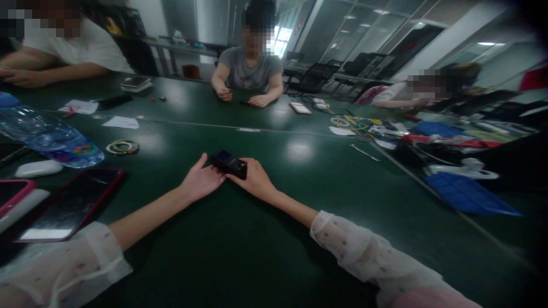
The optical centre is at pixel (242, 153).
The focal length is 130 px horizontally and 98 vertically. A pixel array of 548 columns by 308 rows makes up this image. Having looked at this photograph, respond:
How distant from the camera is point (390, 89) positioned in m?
1.204

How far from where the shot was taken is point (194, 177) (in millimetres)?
280

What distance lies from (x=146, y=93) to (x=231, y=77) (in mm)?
594

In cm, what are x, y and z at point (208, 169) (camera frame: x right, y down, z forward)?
(-8.5, 5.2, 33.4)

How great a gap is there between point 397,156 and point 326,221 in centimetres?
56.3

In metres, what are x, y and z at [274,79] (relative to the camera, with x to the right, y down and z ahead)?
(0.225, -0.667, 0.905)

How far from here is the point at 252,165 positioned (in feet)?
1.031

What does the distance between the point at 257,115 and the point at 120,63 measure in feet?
3.224

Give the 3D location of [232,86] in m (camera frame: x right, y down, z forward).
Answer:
(-0.068, -0.664, 0.997)

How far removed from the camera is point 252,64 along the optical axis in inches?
34.40

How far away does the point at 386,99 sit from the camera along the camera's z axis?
115.3cm

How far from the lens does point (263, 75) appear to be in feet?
2.999

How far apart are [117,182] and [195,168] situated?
0.175 metres

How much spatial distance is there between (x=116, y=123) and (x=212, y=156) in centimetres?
43.7

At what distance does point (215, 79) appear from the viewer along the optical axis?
0.819 metres

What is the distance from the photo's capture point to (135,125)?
48.7 cm

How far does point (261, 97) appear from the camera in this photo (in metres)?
0.731
